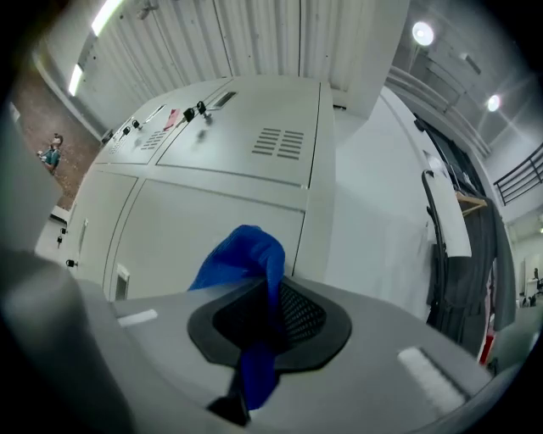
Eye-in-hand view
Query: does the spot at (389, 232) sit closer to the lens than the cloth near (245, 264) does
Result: No.
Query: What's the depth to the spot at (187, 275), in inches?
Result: The spot at (187, 275) sits 4.5 in from the camera.
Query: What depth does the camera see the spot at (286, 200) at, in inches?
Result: In camera coordinates, the spot at (286, 200) has a depth of 5.6 in.
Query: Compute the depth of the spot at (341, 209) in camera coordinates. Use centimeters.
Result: The spot at (341, 209) appears at a camera distance of 61.7 cm.
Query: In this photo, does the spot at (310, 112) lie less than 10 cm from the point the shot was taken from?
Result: No.
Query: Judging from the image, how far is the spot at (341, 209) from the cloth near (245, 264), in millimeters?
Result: Taking depth into account, the spot at (341, 209) and the cloth near (245, 264) are 634 mm apart.
